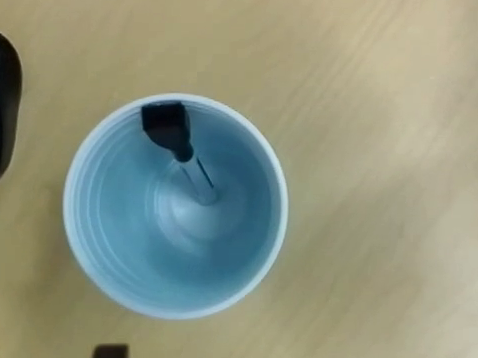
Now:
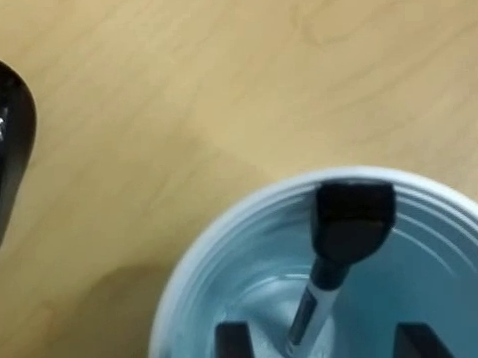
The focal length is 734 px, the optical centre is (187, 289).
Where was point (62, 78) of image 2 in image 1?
[35, 28]
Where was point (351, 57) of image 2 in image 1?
out of view
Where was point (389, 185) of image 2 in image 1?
[179, 103]
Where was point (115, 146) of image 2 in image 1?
[76, 72]
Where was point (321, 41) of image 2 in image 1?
out of view
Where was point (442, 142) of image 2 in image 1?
[301, 36]
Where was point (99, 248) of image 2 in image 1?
[75, 144]
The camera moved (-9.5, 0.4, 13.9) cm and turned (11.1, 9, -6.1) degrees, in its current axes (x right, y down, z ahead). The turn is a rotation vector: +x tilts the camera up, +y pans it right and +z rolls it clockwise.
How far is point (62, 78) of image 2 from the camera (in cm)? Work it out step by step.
Match in image 1: (35, 28)
Lens distortion: small
Without the rotation = (35, 28) rotated by (-11.1, -9, 6.1) degrees = (-58, 152)
Shift in x = -58 − 62 = -120 px
Pixels from centre = -58 − 187 = -245 px
Depth = (focal length × move right − pixels from centre × move ahead) ÷ shift = (734 × (-9.5) − (-245) × 13.9) ÷ (-120) = (-6973 − (-3405.5)) ÷ (-120) = -3567.5 ÷ (-120) = 29.7 cm
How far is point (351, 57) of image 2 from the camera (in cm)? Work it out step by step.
Match in image 1: out of view, so can't triangulate
Estimated depth ≈ 29.8 cm
